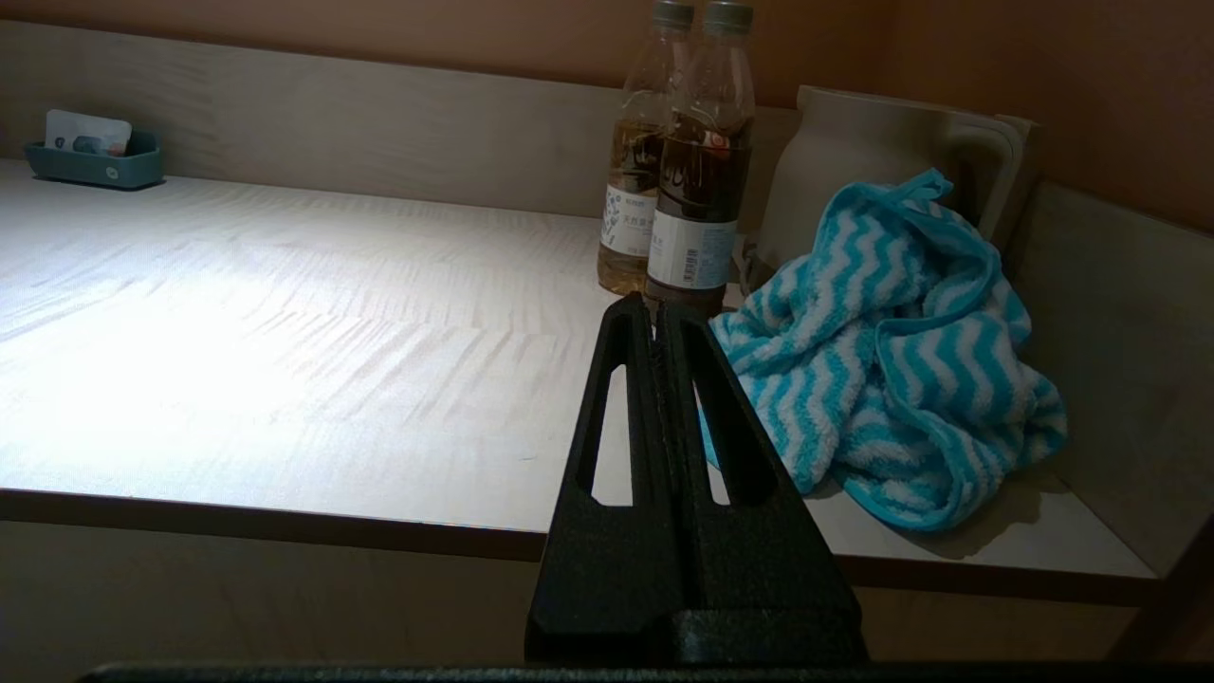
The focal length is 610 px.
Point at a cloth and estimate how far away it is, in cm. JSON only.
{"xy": [892, 350], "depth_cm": 33.8}
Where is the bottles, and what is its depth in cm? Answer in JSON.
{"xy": [697, 179], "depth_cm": 43.8}
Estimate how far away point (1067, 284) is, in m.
0.371
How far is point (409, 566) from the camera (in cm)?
29.5
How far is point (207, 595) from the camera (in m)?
0.304
